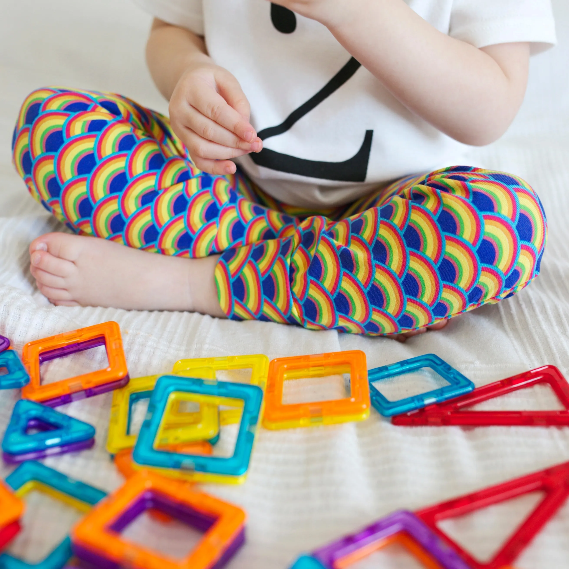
1. Camera-to-rainbow leggings at x=275, y=239 range? Give it in cm.
Roughly 62.3 cm
